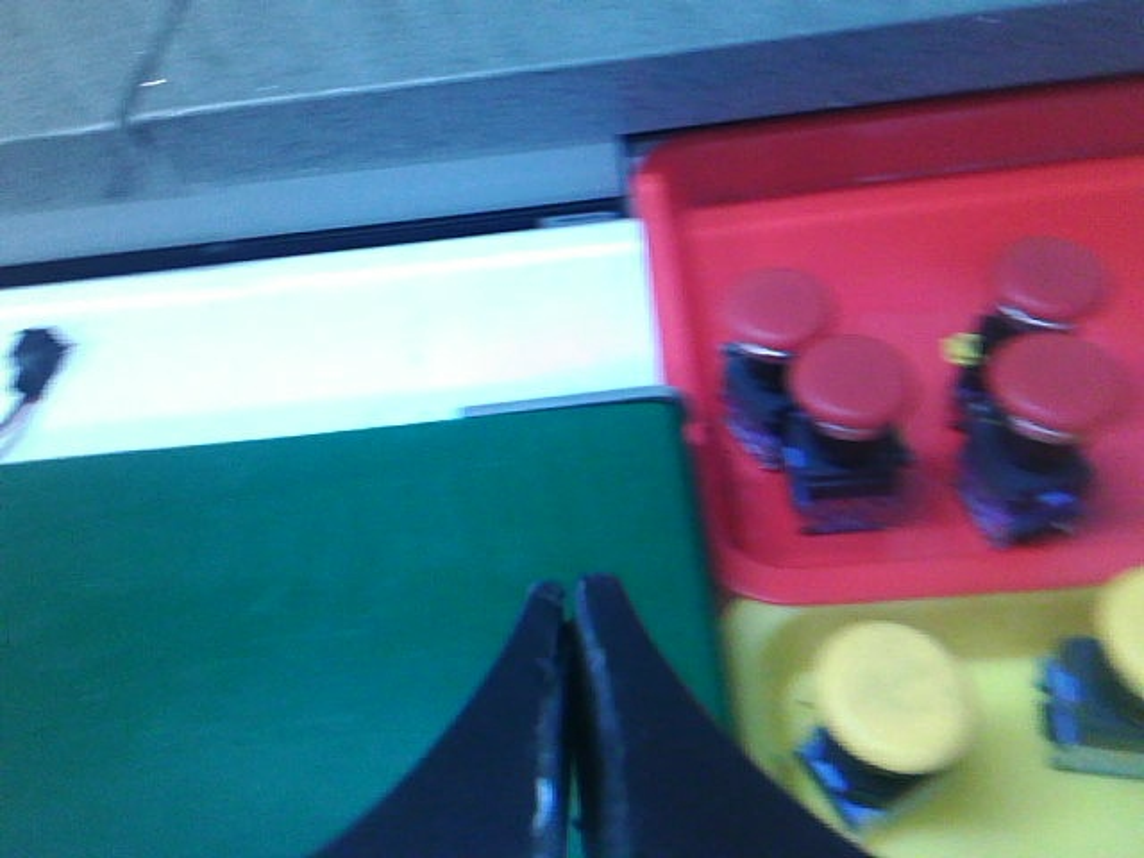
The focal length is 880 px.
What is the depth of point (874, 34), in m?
0.38
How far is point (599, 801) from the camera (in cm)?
7.3
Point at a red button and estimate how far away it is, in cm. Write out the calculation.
Pixel: (851, 383)
Endpoints: (818, 341), (888, 425)
Apparent size = sqrt((888 - 818)^2 + (425 - 341)^2) = 109 px
Physical size ≈ 3.7 cm
Depth = focal length * physical size / apparent size = 880 * 3.7 / 109 = 29.9 cm
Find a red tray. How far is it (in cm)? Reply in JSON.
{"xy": [896, 204], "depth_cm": 44.0}
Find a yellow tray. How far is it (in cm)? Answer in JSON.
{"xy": [1003, 805], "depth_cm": 27.4}
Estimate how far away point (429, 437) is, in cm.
30.3
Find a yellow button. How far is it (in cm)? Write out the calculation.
Pixel: (896, 696)
Endpoints: (896, 624), (896, 771)
Apparent size = 771 - 624 = 147 px
Physical size ≈ 3.6 cm
Depth = focal length * physical size / apparent size = 880 * 3.6 / 147 = 21.6 cm
